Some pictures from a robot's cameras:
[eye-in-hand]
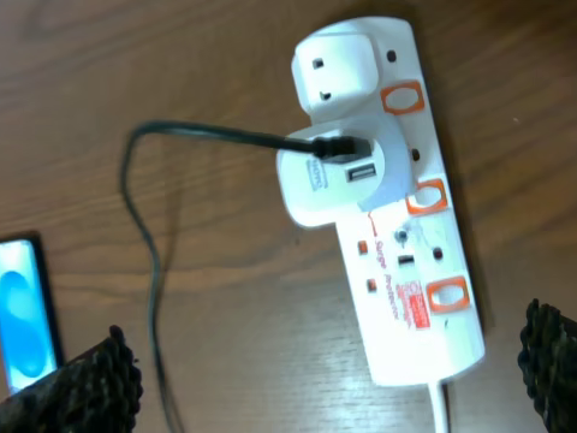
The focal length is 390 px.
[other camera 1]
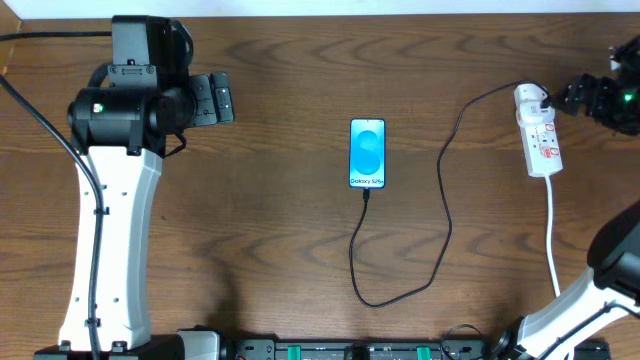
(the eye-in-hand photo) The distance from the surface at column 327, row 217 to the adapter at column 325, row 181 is 0.018 metres.
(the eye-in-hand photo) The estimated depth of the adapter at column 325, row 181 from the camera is 0.191 metres.
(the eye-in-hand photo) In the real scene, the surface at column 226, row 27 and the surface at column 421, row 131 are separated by 0.157 metres, point to point.
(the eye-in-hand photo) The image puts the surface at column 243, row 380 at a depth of 0.294 metres.
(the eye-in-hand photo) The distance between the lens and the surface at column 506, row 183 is 0.209 metres.
